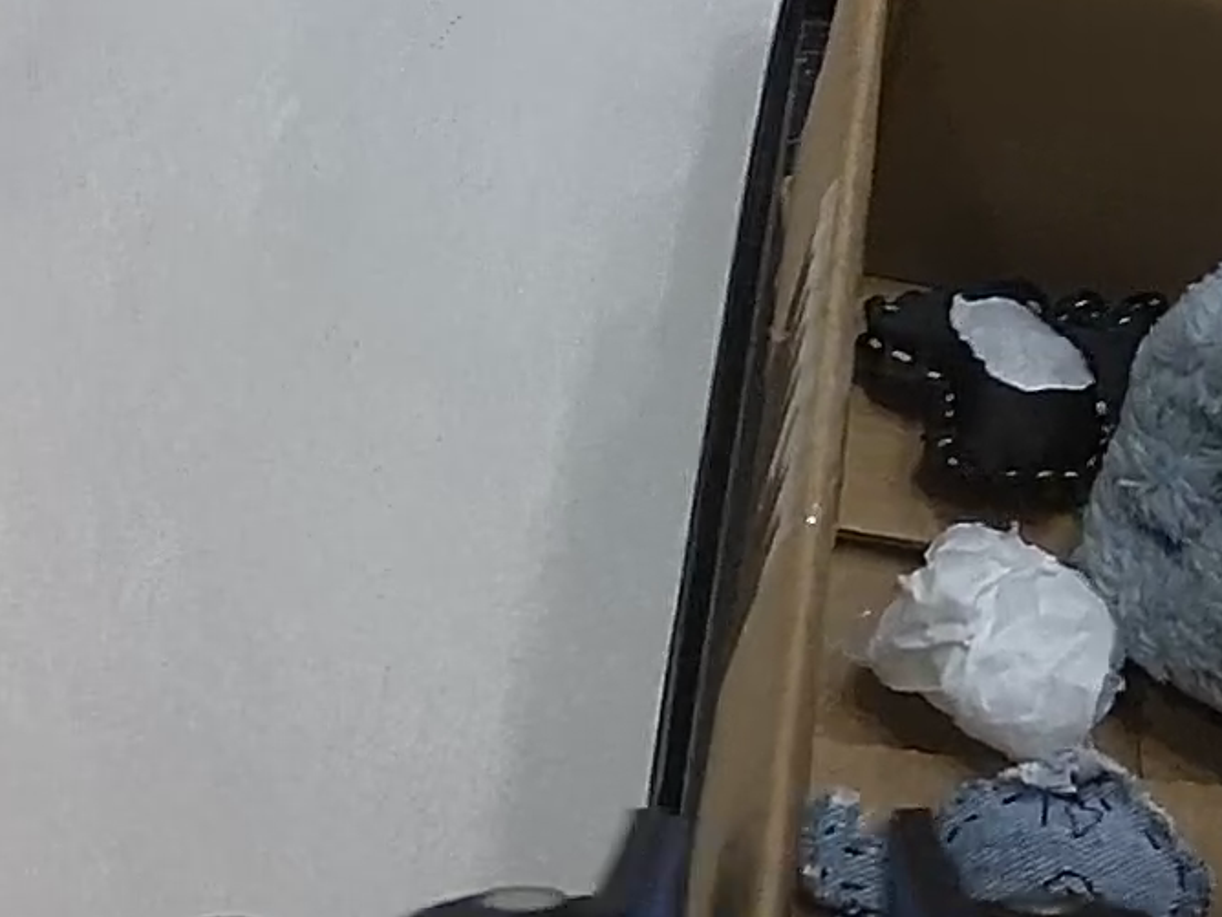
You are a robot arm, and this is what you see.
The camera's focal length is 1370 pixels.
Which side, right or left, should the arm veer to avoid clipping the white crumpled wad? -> left
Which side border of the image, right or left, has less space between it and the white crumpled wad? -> right
